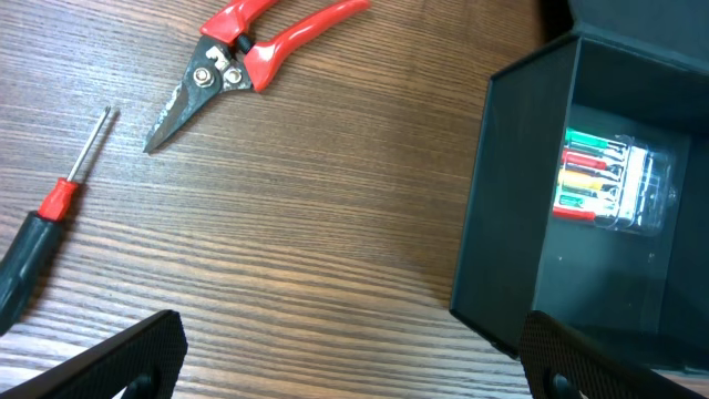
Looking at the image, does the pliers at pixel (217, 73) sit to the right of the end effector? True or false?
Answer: false
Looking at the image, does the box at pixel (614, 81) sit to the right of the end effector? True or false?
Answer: true
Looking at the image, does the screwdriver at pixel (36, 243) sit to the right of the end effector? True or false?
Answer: false
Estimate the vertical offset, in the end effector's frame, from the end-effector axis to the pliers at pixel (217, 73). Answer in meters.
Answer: 0.045 meters up
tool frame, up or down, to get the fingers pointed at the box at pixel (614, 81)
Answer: up
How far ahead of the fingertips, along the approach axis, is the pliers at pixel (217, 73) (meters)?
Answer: roughly 0.162 meters
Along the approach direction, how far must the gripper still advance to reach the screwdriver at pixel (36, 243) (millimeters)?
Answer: roughly 100 millimeters
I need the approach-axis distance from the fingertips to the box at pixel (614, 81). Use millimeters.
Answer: roughly 175 millimeters
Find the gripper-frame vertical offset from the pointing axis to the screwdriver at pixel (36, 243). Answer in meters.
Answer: 0.039 meters down
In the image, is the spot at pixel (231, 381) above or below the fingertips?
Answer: below
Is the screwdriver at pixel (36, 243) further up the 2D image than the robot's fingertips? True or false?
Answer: true
